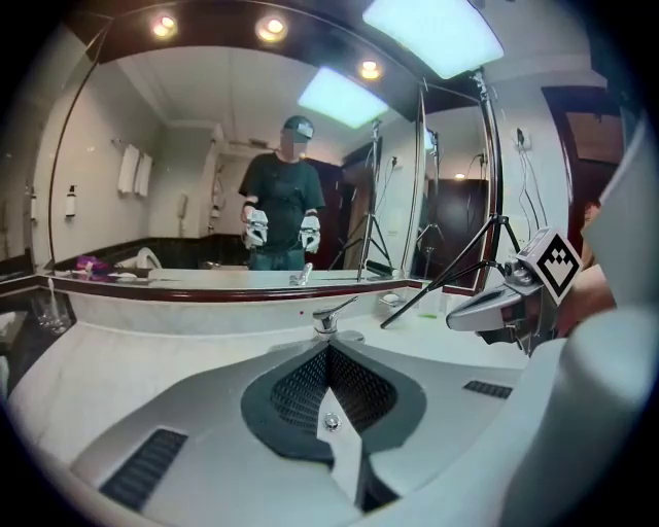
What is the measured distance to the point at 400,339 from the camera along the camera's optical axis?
0.43m

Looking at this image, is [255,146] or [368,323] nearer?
[368,323]

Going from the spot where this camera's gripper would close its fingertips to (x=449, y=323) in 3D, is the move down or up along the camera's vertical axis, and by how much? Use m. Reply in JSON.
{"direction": "down", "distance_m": 0.035}

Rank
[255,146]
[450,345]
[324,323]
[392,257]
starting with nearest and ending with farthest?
[324,323] → [450,345] → [392,257] → [255,146]

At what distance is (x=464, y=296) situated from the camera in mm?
543

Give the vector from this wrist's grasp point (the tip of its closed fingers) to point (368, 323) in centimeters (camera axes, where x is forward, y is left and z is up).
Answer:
(39.7, -13.6, -16.5)

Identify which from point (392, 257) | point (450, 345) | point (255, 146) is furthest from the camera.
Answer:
point (255, 146)

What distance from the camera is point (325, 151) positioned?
5.542 feet

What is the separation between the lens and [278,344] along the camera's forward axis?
356 millimetres

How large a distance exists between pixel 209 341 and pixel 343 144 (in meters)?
2.11

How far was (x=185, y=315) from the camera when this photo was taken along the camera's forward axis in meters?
0.29

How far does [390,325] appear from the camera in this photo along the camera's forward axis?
504 millimetres

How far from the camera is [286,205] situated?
88.4 cm

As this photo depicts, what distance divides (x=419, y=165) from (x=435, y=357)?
3.536 ft

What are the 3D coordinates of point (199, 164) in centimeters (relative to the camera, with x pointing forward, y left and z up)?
(117.3, 131.8, 100.5)

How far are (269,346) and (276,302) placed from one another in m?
0.11

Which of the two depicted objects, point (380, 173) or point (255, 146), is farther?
point (255, 146)

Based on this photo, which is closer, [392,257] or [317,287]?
[317,287]

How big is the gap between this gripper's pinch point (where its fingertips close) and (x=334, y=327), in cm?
25.1

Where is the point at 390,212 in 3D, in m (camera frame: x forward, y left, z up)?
(1.047, -0.464, 0.352)

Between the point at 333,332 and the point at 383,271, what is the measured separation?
2.847 ft

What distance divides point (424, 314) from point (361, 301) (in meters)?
0.31

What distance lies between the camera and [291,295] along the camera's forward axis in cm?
39.8

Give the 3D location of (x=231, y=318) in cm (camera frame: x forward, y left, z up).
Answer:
(34.0, 24.0, -14.5)

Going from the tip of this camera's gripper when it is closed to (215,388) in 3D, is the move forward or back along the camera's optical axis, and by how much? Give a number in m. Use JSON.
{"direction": "back", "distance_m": 0.063}

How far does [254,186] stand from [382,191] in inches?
35.55

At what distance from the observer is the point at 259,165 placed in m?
0.79
